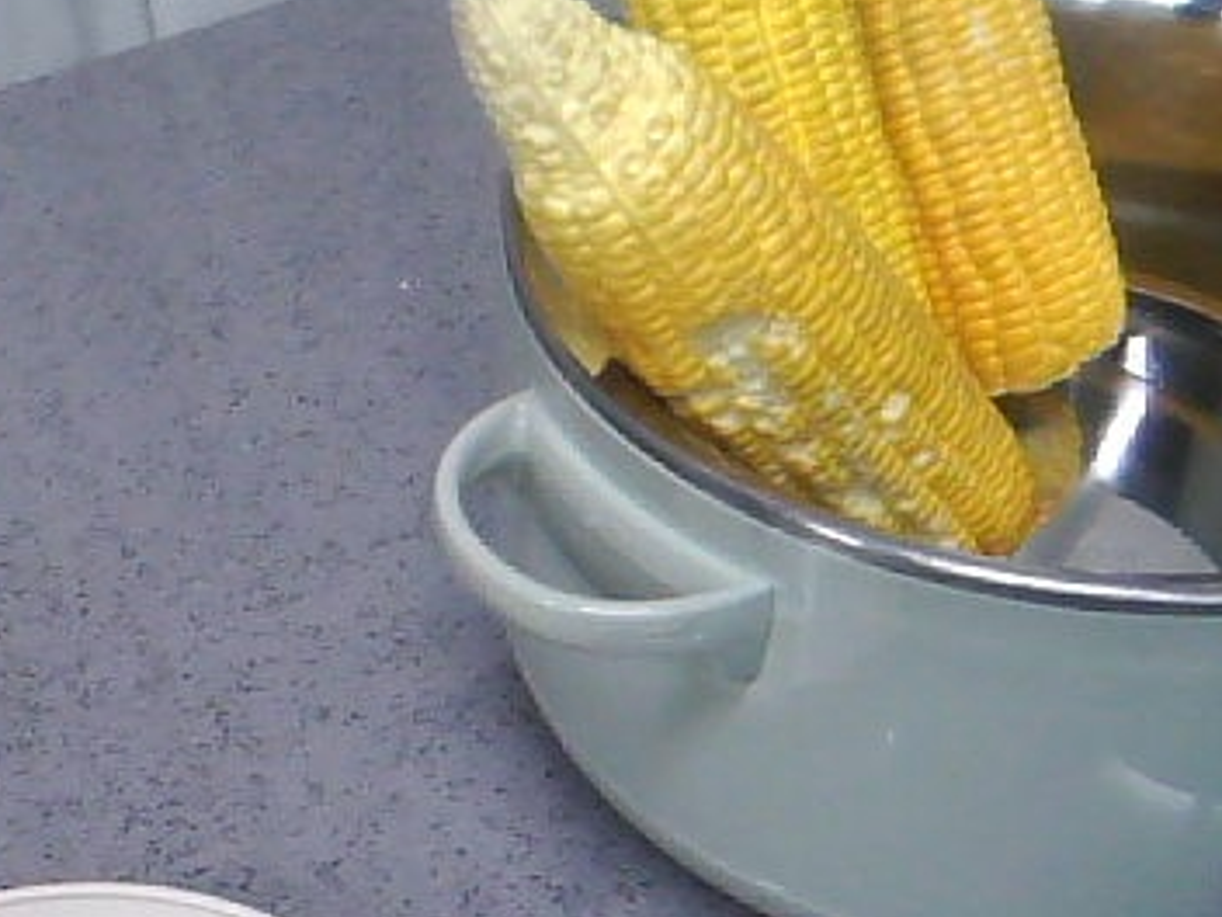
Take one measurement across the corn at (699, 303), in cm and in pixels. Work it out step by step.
Physical size ~ 4.5 cm
Edge pixels: (633, 369), (815, 188)
Apparent size = sqrt((815 - 633)**2 + (369 - 188)**2) = 257 px
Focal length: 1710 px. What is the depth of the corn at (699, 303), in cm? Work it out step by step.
Depth = focal length * physical size / apparent size = 1710 * 4.5 / 257 = 29.9 cm
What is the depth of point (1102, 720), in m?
0.299
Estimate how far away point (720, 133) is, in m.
0.295
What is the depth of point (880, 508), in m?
0.351
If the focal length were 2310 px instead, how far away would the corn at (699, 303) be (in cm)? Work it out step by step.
Depth = focal length * physical size / apparent size = 2310 * 4.5 / 257 = 40.4 cm
